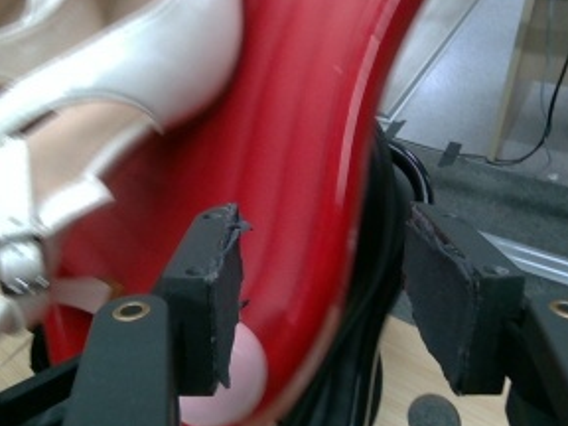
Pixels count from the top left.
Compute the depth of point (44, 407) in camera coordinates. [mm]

Roughly 64 mm.

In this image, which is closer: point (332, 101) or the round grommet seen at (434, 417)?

Point (332, 101) is nearer.

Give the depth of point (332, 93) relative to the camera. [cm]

16.7 cm or so.

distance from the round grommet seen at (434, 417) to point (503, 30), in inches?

approx 88.2 in

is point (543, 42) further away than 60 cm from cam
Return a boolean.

True

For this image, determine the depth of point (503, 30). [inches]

Around 83.3 in.

